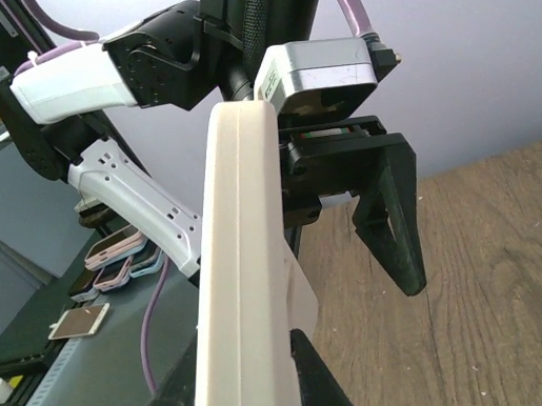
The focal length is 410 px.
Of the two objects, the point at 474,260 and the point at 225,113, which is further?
the point at 474,260

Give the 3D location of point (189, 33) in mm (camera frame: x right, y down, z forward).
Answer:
(-59, -124, 296)

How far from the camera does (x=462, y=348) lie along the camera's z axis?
0.42 metres

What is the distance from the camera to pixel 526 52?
61.9 cm

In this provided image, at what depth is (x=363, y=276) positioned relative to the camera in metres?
0.57

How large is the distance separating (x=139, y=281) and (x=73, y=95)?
21.91 inches

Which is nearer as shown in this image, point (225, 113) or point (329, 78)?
point (225, 113)

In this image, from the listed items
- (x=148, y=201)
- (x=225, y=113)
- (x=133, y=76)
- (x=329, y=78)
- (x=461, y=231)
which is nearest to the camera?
(x=225, y=113)

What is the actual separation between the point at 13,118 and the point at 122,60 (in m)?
0.20

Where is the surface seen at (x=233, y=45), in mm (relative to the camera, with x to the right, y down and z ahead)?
(-27, -111, 288)

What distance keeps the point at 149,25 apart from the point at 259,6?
10.1 cm

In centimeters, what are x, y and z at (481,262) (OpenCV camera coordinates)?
(25.1, 7.1, 50.0)

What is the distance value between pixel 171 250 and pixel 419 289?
1.146 feet

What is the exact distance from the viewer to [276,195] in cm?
7.0

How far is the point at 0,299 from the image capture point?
2928 mm

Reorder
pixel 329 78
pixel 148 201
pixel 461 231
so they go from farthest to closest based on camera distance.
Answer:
pixel 461 231 → pixel 148 201 → pixel 329 78

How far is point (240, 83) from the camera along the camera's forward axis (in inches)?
10.97

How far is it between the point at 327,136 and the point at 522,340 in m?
0.32

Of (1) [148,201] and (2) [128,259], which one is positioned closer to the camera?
(1) [148,201]

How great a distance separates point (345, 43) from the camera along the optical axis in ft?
0.58

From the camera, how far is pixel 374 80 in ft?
0.59

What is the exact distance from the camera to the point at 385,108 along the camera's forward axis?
699 mm

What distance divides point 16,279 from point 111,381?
298.5cm
